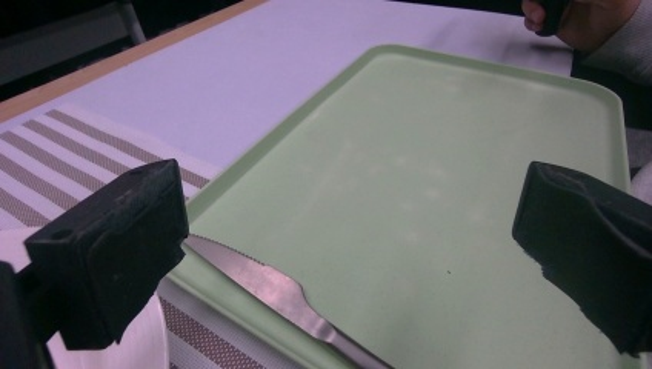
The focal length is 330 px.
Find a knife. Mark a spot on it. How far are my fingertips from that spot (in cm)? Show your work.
Where the fingertips would meet: pixel (356, 203), depth ≈ 11.2 cm
Knife: pixel (272, 288), depth ≈ 19.7 cm
Ahead = object depth - fingertip depth = 19.7 - 11.2 = 8.5 cm
Right of the fingertips ≈ -4.1 cm
Down from the fingertips ≈ 5.5 cm
Total distance = sqrt(ahead^2 + right^2 + down^2) = sqrt(8.5^2 + (-4.1)^2 + 5.5^2) = 10.9 cm
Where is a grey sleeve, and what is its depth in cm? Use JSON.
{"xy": [623, 57], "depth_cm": 36.6}
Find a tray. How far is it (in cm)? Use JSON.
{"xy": [368, 200], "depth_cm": 24.7}
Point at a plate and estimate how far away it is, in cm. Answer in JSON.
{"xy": [142, 349], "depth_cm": 14.6}
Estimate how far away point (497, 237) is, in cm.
22.1
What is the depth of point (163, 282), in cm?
20.2
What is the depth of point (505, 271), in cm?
20.2
